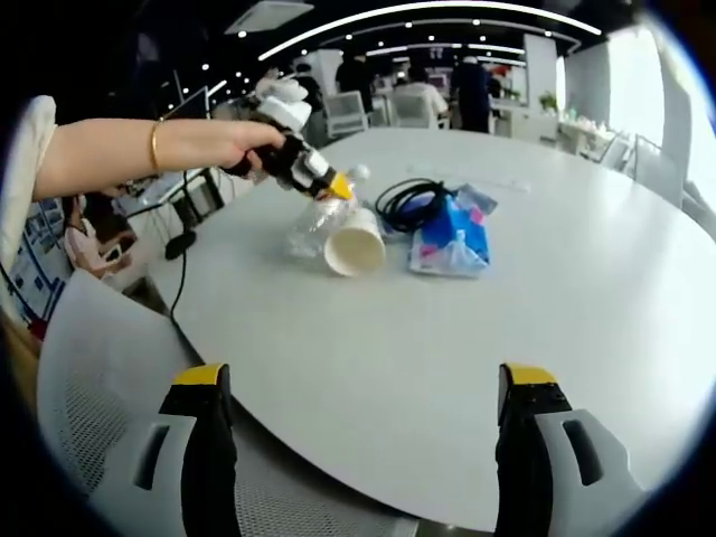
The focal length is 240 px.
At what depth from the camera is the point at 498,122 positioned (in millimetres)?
2347

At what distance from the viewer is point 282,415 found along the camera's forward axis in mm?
175

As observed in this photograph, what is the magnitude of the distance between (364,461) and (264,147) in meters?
0.336

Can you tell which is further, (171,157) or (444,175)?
(444,175)

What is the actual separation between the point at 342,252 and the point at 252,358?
0.165m

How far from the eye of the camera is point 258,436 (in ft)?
0.535

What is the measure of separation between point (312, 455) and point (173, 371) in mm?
218

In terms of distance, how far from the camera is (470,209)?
13.17 inches

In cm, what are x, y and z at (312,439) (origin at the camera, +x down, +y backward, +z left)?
(14.8, -15.7, 4.2)

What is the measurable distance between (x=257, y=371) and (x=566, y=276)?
39.6cm

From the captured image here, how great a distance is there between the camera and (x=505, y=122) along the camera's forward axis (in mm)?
2283

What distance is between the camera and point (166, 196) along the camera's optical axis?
42.1 centimetres

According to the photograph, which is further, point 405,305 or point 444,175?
point 444,175

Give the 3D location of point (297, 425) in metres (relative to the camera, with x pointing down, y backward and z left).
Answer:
(0.142, -0.167, 0.058)

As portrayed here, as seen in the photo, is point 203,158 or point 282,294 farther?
point 282,294

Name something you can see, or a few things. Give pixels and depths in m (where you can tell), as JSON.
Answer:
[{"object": "tilted bottle", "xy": [311, 224], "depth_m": 0.315}, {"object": "white mesh chair", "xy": [102, 370]}, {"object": "white paper cup", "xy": [356, 239], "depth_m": 0.275}, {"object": "cable", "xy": [408, 201]}]

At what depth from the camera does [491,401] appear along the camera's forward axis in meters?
0.156

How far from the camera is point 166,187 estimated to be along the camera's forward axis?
0.475 m
